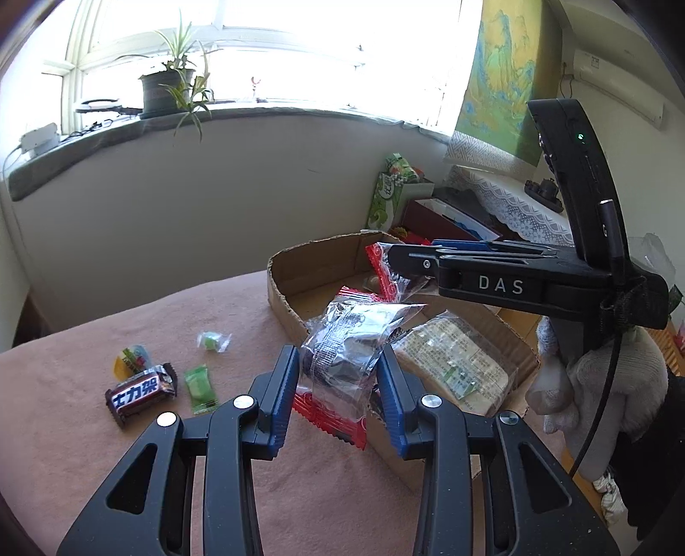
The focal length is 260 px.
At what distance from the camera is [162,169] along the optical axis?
47.0 cm

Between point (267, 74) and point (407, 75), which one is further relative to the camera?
point (407, 75)

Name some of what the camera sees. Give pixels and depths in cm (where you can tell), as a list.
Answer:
- brown chocolate bar (141,396): 16.2 cm
- small clear-wrapped green sweet (211,341)
- green candy (200,387): 19.8 cm
- pink cloth (64,442)
- cardboard box (283,300): 21.3 cm
- yellow-green sweet (131,359): 18.2 cm

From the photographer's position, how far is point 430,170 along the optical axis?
0.99 m

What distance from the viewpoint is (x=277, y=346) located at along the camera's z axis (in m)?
0.25

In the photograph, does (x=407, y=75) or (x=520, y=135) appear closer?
(x=520, y=135)

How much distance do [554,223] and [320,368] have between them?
1.07 meters

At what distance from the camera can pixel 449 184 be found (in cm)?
108.8

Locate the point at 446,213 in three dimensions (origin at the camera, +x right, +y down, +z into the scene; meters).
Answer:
(0.388, -0.253, 0.861)

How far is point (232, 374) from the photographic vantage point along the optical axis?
21.9cm

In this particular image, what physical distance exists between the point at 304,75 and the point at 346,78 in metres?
0.29

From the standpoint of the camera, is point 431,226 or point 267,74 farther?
point 267,74

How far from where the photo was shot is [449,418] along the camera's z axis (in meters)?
0.07

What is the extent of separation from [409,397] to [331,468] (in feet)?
0.45

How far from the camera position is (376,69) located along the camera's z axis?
127.2cm

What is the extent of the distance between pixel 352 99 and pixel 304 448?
5.773 feet

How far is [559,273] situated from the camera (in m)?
0.07

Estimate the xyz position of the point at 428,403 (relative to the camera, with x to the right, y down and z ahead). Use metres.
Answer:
(0.029, 0.038, 0.076)
